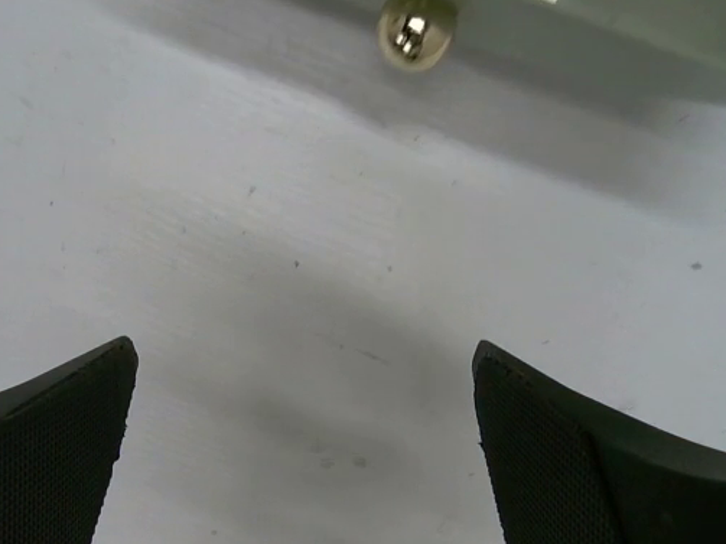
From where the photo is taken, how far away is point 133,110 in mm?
224

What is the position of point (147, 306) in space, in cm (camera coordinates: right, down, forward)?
(-9.4, 1.5, 24.2)

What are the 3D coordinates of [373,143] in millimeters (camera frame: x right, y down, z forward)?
(4, -51, 228)

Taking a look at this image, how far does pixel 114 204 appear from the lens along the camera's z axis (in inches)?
9.15

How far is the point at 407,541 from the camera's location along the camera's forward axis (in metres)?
0.27

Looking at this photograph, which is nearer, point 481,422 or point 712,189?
point 481,422

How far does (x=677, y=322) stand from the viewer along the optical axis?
24.4 cm

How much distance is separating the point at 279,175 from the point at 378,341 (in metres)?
0.08

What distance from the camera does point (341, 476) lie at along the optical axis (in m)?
0.26

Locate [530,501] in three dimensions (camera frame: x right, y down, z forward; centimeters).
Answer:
(3.2, 4.4, 10.9)

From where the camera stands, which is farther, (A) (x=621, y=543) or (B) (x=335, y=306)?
(B) (x=335, y=306)

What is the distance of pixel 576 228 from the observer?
236 mm

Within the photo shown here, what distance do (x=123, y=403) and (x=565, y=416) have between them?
102mm

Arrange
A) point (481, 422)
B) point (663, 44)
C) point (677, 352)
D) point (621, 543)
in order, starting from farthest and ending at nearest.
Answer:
point (677, 352)
point (663, 44)
point (481, 422)
point (621, 543)

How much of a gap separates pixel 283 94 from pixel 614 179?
0.14m

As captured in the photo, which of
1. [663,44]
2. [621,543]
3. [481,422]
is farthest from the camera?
[663,44]

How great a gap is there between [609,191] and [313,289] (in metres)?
0.13

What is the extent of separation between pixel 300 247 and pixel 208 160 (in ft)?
0.17

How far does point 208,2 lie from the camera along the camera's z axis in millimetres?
216

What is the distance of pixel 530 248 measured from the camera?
237 millimetres

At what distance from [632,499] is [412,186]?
17.1cm

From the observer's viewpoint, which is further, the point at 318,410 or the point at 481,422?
the point at 318,410

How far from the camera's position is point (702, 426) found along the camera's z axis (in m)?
0.25
